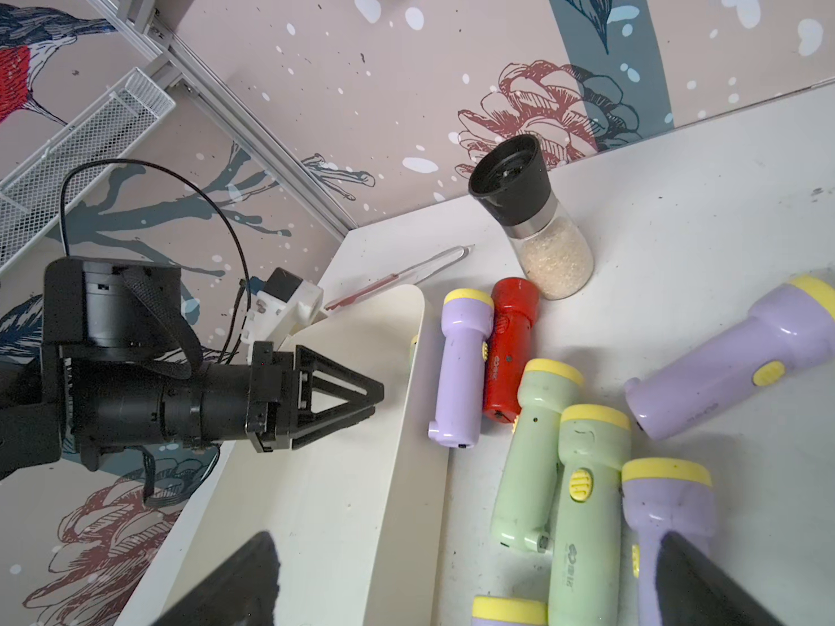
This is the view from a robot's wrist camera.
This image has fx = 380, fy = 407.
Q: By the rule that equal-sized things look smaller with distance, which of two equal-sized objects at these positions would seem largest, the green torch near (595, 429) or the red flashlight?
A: The green torch.
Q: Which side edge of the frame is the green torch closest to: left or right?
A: Right.
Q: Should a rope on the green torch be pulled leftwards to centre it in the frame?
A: Yes.
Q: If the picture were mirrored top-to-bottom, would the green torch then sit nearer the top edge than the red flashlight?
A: Yes.
